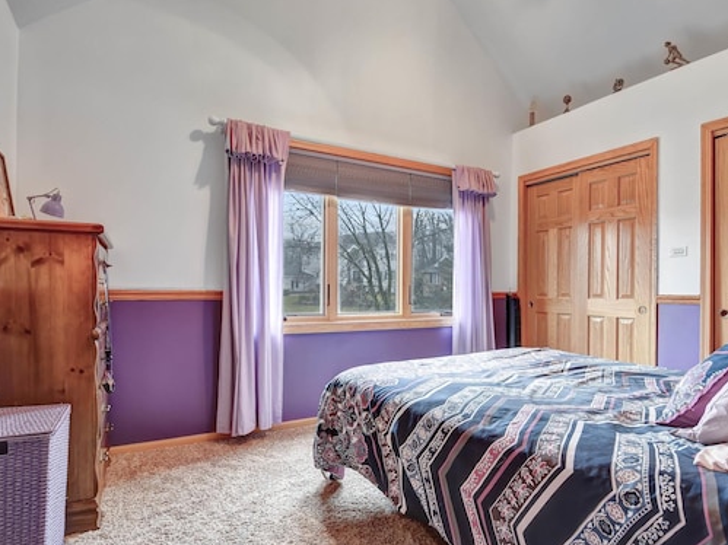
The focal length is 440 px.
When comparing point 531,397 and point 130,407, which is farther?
point 130,407

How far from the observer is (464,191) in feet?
12.7

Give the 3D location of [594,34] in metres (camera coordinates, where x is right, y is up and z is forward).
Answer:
(1.87, 1.92, 3.47)

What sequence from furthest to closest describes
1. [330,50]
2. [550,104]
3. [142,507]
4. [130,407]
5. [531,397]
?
[550,104] → [330,50] → [130,407] → [142,507] → [531,397]

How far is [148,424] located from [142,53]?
2.35 m

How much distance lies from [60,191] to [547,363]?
2909 mm

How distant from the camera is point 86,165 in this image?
2735mm

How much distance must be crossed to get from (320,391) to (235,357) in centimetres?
75

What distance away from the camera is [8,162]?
2460mm

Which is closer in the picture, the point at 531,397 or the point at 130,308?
the point at 531,397

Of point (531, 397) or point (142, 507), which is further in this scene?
point (142, 507)

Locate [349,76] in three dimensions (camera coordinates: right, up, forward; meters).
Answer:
(-0.11, 1.54, 3.49)

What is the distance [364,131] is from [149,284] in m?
1.94

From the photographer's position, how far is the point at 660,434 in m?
1.18

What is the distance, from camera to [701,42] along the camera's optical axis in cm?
301

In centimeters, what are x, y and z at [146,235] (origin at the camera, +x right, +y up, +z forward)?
(-137, 23, 286)

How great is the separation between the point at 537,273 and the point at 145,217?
10.8 feet

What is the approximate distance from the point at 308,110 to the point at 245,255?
122 cm

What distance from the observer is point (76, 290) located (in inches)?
75.6

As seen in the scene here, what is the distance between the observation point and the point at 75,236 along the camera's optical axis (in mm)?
1926

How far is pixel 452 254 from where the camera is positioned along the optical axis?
155 inches

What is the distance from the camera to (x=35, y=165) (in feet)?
8.65

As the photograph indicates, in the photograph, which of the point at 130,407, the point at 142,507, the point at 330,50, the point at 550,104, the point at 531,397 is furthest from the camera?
the point at 550,104
